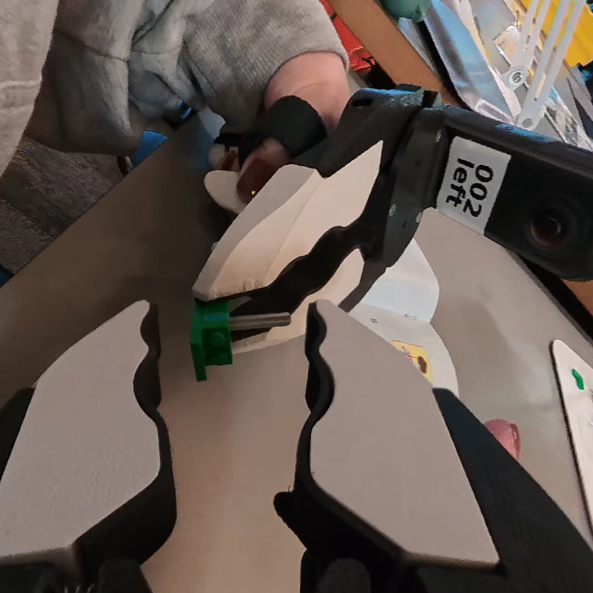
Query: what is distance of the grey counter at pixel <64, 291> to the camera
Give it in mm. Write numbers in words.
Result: One hundred sixty-four millimetres
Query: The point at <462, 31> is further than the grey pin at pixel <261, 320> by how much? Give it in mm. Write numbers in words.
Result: Four hundred five millimetres
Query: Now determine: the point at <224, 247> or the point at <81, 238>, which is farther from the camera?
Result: The point at <81, 238>
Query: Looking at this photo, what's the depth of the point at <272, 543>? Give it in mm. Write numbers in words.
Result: One hundred seventy-seven millimetres
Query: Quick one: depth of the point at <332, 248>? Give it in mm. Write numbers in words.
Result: One hundred eighty-six millimetres
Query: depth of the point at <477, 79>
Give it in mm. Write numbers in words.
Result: Four hundred ninety-two millimetres
